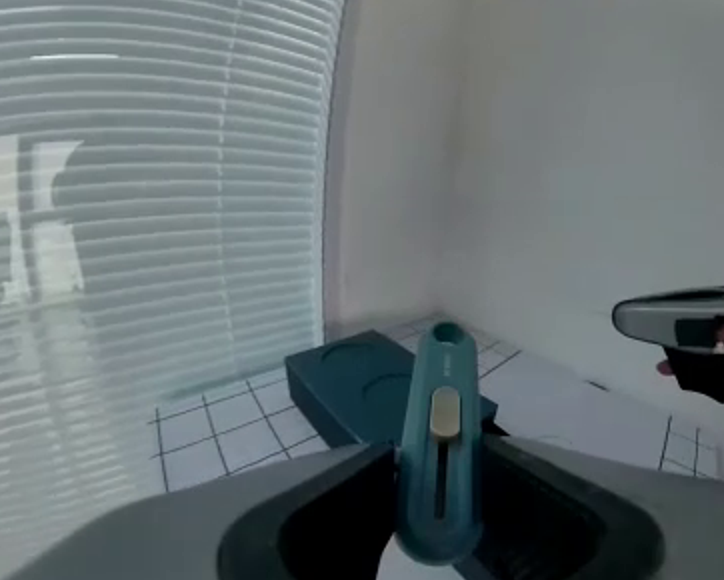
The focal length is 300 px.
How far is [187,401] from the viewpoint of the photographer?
403 millimetres

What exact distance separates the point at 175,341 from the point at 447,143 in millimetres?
599

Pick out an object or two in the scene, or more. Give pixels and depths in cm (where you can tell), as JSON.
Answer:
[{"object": "pale slider", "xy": [441, 427]}, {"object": "box", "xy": [343, 391], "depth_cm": 33.4}]

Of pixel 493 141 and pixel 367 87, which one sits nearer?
pixel 367 87

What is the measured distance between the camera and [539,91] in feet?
1.392

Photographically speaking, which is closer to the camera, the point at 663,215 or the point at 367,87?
the point at 663,215

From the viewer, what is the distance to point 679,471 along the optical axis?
213 mm

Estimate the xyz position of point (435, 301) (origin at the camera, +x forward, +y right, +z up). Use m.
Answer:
(0.682, 0.168, -0.025)

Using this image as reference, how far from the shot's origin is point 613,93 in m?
0.321

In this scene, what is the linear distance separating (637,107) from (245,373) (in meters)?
0.740

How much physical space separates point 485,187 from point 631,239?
29.6 centimetres

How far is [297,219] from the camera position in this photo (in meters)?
0.475

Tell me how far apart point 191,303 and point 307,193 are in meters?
0.235

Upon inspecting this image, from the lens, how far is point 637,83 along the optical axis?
286mm

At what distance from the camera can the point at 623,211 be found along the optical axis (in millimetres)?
345

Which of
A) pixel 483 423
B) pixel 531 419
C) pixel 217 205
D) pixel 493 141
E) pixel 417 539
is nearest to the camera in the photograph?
pixel 417 539

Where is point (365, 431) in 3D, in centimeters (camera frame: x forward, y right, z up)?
(27.4, -0.1, -13.4)

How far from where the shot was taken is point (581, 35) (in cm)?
33.5
